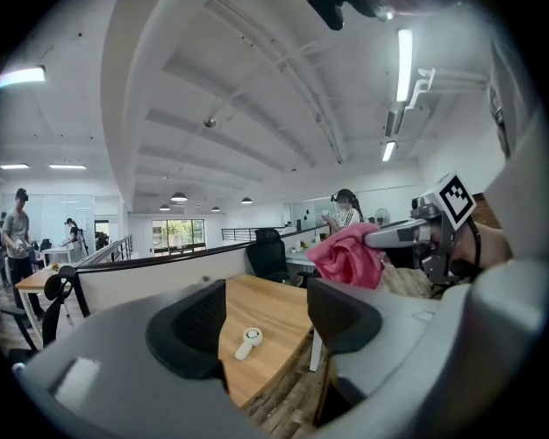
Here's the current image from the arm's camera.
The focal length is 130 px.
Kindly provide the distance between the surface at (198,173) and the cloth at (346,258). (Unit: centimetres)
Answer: ~614 cm.
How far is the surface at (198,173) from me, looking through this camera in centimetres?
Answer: ~494 cm.
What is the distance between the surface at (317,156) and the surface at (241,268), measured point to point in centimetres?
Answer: ~517 cm.
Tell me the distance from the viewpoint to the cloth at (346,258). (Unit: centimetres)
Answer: ~19 cm.
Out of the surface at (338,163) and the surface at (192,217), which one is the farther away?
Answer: The surface at (192,217).
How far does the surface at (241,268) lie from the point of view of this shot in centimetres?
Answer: ~124 cm.
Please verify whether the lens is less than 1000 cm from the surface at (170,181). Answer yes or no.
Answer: Yes.
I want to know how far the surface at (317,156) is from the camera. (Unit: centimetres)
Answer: ~490 cm.
